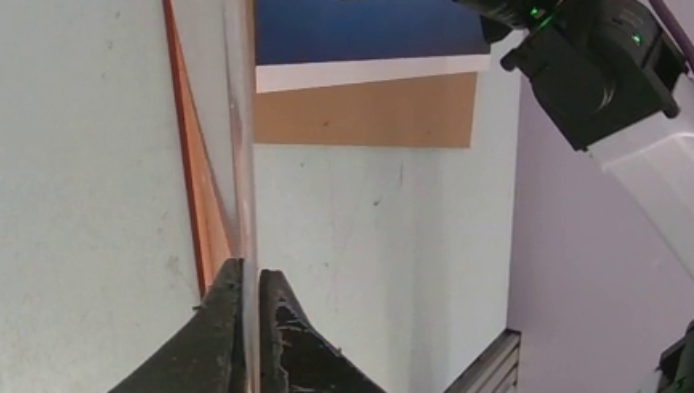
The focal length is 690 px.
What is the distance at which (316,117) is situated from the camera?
48.6 centimetres

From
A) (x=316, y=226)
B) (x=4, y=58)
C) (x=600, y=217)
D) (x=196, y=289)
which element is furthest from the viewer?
(x=600, y=217)

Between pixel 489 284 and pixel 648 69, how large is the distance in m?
0.497

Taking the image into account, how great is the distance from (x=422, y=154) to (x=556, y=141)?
0.330 meters

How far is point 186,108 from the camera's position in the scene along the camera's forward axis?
0.371 metres

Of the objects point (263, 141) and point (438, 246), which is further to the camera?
point (438, 246)

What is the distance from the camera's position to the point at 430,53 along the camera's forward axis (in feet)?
2.076

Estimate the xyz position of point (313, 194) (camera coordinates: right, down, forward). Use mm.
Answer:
(-26, -1, 498)

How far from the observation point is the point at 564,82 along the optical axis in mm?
414

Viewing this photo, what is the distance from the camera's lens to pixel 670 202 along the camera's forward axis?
1.395 feet

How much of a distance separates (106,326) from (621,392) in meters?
0.801

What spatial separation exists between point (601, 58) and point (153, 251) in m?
0.272

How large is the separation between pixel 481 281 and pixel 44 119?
0.629 m

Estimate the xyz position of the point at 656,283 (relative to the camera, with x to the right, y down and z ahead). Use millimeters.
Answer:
(379, 108, 900)

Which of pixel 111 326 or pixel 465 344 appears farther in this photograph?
pixel 465 344

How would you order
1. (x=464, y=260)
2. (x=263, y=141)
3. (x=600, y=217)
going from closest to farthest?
1. (x=263, y=141)
2. (x=464, y=260)
3. (x=600, y=217)

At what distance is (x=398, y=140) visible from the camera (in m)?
0.600

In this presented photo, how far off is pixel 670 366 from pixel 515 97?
415mm

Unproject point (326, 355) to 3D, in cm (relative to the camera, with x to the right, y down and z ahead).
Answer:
(-0.3, 2.2, 9.4)

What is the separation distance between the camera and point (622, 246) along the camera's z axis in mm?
908

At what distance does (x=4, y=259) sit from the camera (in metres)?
0.285

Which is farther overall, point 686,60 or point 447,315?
point 447,315

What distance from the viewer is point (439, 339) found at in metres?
0.745
